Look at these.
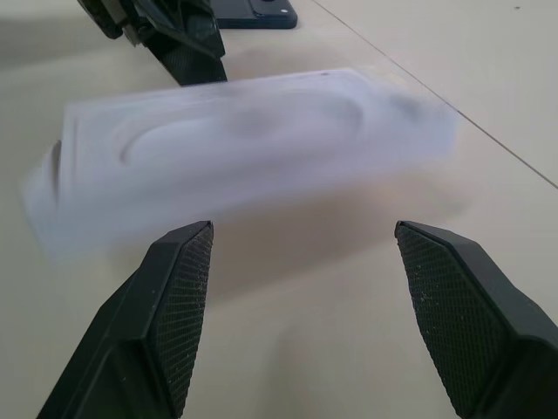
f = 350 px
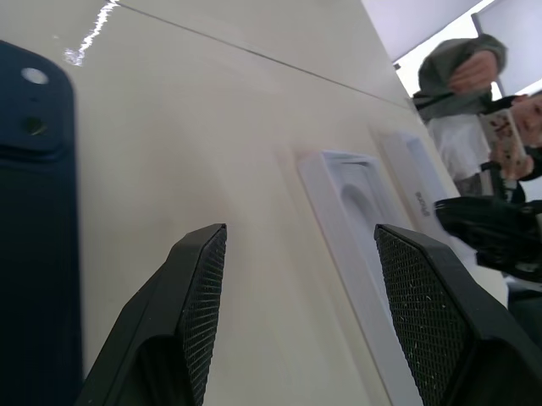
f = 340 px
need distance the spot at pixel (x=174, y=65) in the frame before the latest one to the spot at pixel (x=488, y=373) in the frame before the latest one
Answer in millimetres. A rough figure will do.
about 198 millimetres
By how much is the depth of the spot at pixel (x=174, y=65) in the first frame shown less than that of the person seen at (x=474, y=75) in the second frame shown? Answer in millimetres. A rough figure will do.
740 millimetres
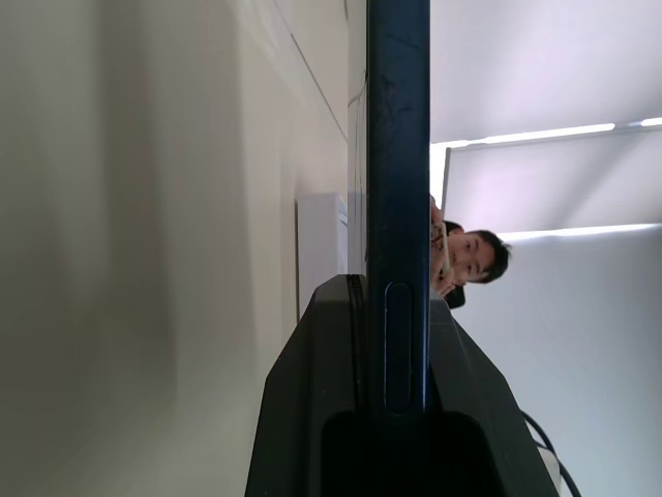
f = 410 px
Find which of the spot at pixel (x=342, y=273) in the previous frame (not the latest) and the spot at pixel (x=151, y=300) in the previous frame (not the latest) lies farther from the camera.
the spot at pixel (x=342, y=273) in the previous frame (not the latest)
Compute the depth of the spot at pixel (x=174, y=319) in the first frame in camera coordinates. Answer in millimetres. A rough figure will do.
about 67 millimetres
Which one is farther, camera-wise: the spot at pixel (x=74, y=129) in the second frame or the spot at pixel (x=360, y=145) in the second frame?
the spot at pixel (x=360, y=145) in the second frame
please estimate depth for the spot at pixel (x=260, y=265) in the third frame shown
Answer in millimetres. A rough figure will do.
about 210 millimetres
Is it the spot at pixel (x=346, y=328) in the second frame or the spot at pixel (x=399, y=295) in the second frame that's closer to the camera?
the spot at pixel (x=399, y=295) in the second frame
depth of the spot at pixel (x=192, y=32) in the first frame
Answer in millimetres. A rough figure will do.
about 184 millimetres
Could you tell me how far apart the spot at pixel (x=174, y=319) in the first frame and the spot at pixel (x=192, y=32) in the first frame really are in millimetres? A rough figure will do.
about 167 millimetres
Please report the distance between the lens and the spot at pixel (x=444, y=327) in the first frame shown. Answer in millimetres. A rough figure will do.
about 74 millimetres
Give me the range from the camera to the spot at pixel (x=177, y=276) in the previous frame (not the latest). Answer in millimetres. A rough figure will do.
about 70 millimetres
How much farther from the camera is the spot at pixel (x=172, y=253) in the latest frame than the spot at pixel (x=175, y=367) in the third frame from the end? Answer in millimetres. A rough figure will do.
69 millimetres
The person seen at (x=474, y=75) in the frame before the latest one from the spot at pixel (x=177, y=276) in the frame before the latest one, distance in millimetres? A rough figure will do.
about 1122 millimetres
